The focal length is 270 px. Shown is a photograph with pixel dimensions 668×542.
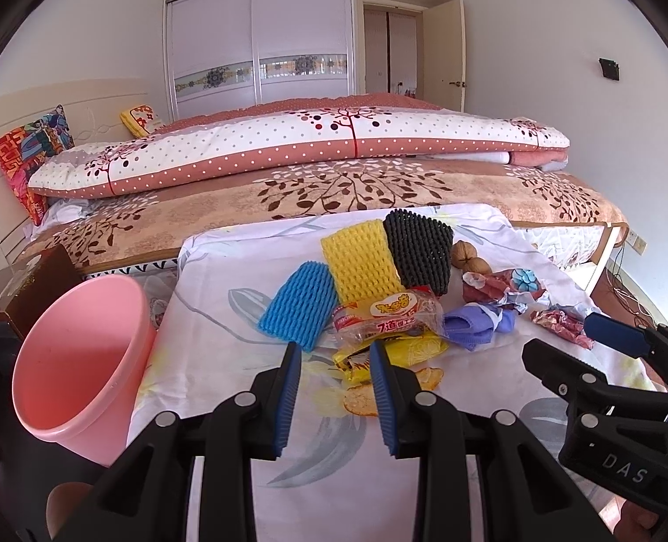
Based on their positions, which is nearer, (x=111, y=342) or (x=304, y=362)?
(x=304, y=362)

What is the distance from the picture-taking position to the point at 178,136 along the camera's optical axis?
1.684 feet

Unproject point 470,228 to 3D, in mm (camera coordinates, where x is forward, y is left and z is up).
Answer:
(367, -204, 65)

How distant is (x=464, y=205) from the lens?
409 millimetres

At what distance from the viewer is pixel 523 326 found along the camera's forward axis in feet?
0.714

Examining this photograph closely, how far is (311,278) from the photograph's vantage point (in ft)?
0.809

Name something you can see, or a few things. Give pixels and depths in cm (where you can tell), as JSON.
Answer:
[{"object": "bed", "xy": [334, 188], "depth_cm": 46.4}, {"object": "dark nightstand", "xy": [31, 289]}, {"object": "folded dotted quilt", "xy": [290, 144], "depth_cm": 54.1}, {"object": "clear snack wrapper", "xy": [391, 318]}, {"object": "floral white cloth", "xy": [229, 342], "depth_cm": 22.2}, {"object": "yellow wrapper", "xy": [405, 355], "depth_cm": 18.7}]

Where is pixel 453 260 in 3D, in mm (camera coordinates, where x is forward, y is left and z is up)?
(292, -138, 13)

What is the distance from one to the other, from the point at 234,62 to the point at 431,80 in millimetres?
2191

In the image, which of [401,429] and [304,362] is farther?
[304,362]

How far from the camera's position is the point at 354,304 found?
0.691 feet

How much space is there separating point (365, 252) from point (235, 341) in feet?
0.450

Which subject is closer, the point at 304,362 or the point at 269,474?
the point at 269,474

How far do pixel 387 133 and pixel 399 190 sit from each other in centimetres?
19.7

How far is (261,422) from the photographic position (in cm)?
7.0

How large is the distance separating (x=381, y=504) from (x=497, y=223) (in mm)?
426

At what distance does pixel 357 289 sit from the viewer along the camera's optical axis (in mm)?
232

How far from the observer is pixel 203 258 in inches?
12.70
